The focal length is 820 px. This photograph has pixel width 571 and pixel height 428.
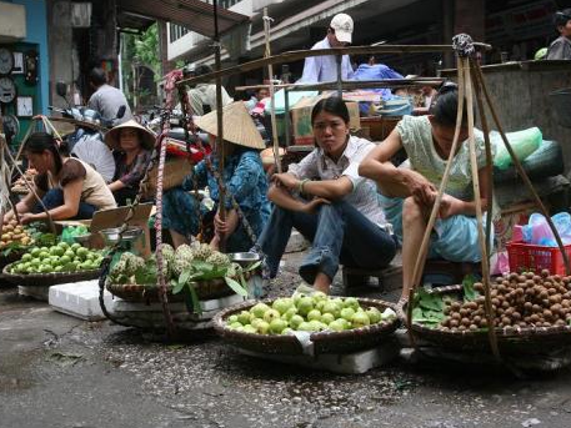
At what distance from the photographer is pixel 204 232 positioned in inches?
212

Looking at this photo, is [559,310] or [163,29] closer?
[559,310]

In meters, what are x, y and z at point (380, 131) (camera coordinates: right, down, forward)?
(0.75, -0.66, 6.60)

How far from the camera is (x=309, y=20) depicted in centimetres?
1873

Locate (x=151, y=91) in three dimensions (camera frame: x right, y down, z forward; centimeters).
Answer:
(-519, -475, 3191)

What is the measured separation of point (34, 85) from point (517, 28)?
8881 millimetres

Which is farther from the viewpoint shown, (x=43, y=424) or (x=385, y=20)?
(x=385, y=20)

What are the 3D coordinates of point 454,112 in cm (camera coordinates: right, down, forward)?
(79, -48, 392)

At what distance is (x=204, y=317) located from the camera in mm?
4126

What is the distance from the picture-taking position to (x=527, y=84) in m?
6.39

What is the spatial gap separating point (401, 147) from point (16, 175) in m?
6.82

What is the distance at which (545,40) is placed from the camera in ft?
48.7

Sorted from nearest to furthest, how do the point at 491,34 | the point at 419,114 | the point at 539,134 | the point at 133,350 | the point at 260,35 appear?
1. the point at 133,350
2. the point at 539,134
3. the point at 419,114
4. the point at 491,34
5. the point at 260,35

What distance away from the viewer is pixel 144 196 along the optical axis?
266 inches

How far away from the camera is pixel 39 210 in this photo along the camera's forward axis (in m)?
7.01

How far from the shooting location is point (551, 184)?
18.3 ft

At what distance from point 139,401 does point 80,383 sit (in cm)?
43

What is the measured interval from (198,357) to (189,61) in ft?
105

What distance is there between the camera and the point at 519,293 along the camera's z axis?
3.30 m

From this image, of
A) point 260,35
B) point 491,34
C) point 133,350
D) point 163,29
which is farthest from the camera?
point 163,29

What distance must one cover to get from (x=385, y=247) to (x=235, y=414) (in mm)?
1943

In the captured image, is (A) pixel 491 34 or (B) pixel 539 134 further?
(A) pixel 491 34

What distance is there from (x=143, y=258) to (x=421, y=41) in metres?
15.2
